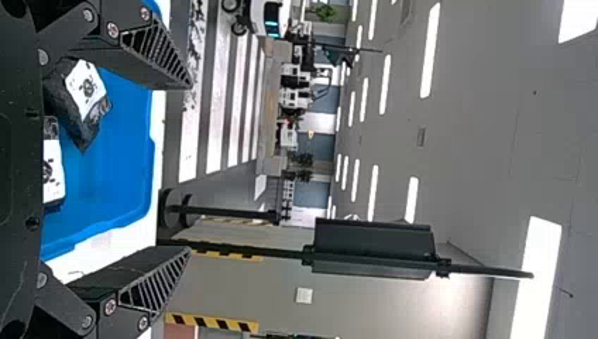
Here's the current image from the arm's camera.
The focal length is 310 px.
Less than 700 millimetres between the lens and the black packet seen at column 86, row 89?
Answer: Yes
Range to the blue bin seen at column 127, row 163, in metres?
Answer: Approx. 0.454 metres
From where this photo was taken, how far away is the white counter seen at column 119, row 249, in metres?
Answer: Approx. 0.557 metres
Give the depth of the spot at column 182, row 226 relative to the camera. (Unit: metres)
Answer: Approx. 2.845 metres
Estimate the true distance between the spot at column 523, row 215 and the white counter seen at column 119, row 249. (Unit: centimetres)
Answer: Approx. 259.9 centimetres
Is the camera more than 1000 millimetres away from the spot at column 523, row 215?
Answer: Yes
